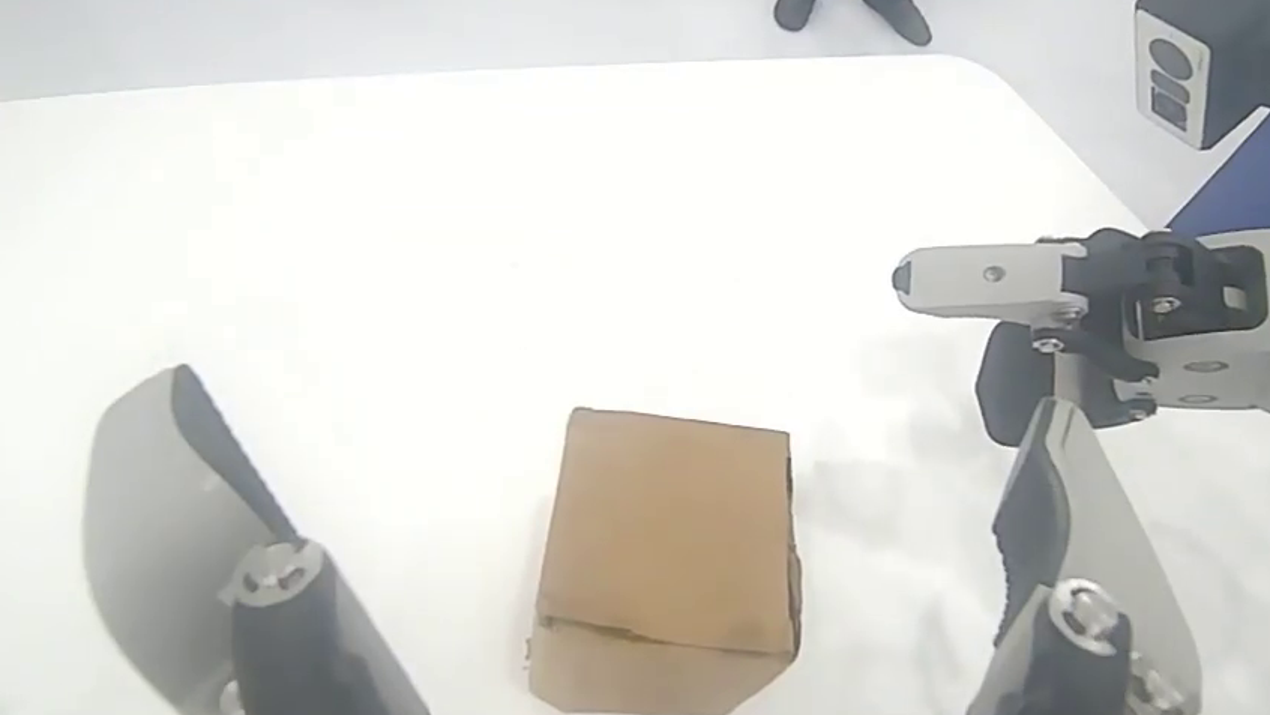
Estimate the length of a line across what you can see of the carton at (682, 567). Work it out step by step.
True size ≈ 8.2 cm
Endpoints: (542, 558), (798, 576)
Size in pixels = √((798 − 542)² + (576 − 558)²) = 257 px
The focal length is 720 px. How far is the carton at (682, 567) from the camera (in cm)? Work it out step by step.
Distance = focal length × true size / size in pixels = 720 × 8.2 / 257 = 23.0 cm
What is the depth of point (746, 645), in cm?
21.8
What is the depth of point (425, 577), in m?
0.293
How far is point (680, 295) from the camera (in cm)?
41.2
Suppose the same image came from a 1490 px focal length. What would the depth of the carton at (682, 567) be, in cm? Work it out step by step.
Distance = focal length × true size / size in pixels = 1490 × 8.2 / 257 = 47.5 cm
